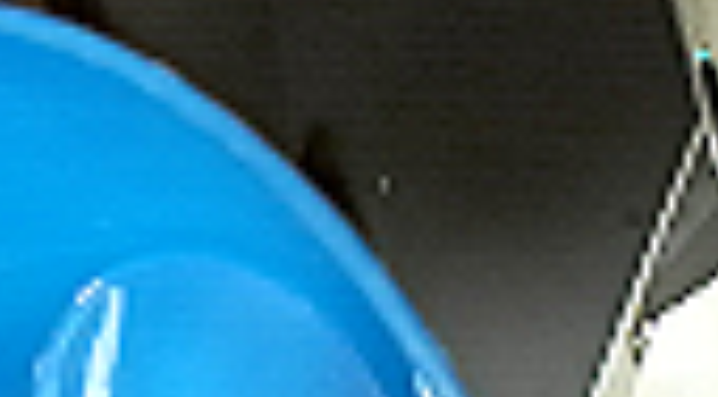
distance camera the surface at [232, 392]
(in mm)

176 mm

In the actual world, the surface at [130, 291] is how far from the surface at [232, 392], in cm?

3.6 cm

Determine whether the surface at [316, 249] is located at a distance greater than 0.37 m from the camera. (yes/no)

no

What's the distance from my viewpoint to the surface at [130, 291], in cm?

18.5 cm

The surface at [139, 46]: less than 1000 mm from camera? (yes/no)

yes

